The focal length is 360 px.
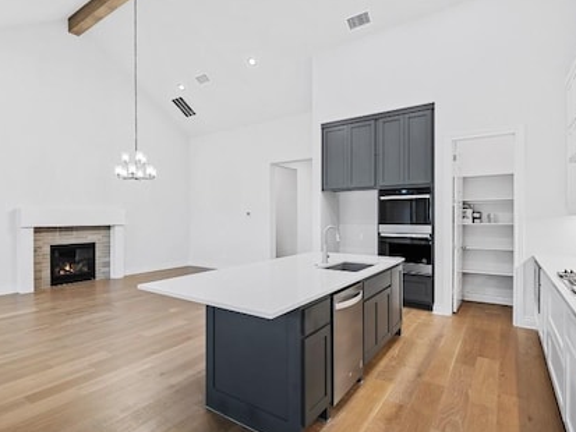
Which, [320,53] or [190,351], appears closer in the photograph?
[190,351]

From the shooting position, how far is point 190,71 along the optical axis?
6843 mm

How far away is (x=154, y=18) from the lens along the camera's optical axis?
5.76 m

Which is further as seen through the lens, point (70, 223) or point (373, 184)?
point (70, 223)

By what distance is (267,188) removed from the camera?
7.70 metres

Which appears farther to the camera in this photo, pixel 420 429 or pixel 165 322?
pixel 165 322

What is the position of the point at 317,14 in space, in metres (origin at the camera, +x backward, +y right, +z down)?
(-5.01, 0.37, -2.74)

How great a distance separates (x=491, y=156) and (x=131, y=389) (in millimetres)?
5060

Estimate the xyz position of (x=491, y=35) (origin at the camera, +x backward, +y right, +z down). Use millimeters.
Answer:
(-4500, 2378, -2133)

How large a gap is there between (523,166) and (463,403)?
292 centimetres

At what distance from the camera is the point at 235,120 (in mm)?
7879

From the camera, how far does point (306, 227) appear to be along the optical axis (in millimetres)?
7639

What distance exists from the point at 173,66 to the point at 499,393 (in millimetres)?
6937

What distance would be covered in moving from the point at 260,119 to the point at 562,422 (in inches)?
264

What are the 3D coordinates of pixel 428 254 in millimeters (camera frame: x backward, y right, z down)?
(-4904, 1824, 505)

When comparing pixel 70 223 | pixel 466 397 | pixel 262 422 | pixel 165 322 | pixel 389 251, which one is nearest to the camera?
pixel 262 422

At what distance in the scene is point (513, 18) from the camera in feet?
14.4

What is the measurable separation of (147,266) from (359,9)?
250 inches

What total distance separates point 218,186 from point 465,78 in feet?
18.0

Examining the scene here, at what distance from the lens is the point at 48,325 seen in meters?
4.06

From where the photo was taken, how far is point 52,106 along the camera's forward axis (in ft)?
20.1

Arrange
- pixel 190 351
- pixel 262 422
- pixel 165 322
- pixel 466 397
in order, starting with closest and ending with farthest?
pixel 262 422
pixel 466 397
pixel 190 351
pixel 165 322

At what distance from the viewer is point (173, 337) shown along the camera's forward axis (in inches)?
147
